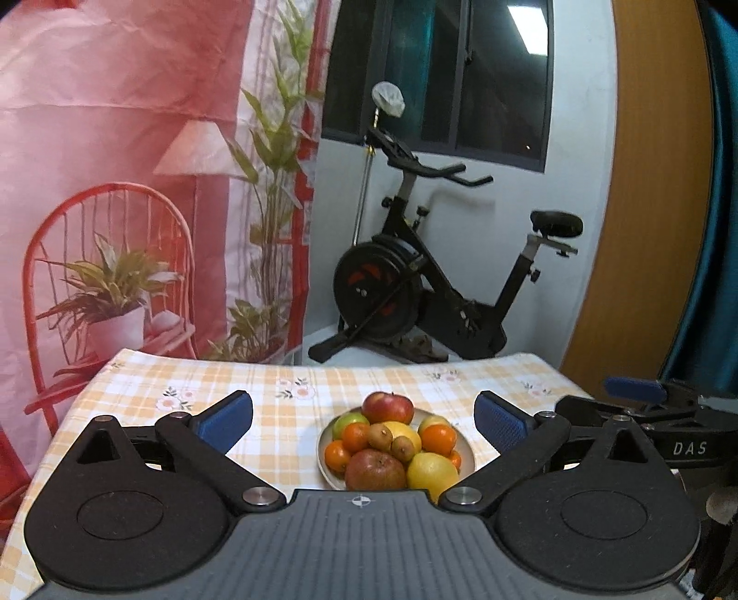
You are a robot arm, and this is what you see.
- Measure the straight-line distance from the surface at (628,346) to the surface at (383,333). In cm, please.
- It comes to 108.0 centimetres.
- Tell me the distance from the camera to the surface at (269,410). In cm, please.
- The surface at (269,410) sits about 47.5 centimetres away.
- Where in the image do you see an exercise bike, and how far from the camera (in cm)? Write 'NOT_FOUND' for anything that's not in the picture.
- (429,296), 144.5 centimetres
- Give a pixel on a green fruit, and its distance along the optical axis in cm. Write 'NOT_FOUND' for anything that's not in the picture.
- (348,421), 40.8 centimetres
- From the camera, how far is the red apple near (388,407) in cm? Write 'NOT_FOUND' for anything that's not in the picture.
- It's about 42.4 centimetres away.
